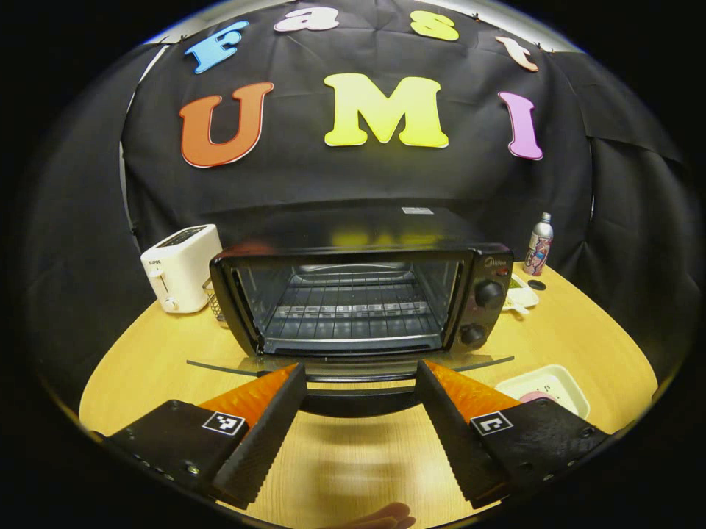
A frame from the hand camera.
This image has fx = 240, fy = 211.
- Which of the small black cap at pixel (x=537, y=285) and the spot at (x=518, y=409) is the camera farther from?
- the small black cap at pixel (x=537, y=285)
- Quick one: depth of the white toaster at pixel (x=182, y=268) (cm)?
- 35.1 cm
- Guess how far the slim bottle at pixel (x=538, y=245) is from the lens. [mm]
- 417 mm
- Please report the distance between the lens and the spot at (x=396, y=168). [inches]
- 21.1 in
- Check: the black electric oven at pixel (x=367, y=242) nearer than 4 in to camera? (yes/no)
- no
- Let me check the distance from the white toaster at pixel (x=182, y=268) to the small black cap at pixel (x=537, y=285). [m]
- 0.734 m
